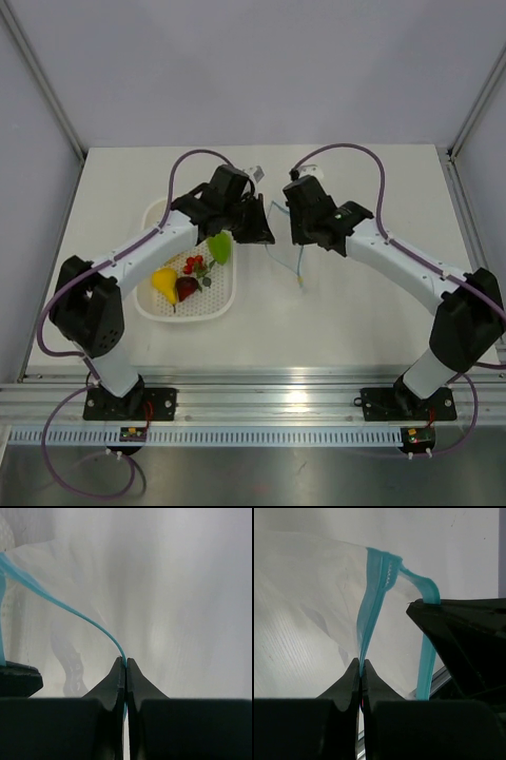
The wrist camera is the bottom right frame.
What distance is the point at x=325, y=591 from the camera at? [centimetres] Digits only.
28

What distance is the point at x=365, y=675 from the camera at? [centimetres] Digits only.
10

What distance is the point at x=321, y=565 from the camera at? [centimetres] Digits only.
26

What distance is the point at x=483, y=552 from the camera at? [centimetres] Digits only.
49

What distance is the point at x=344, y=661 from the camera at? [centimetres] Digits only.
32

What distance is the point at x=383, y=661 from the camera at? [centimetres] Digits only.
37

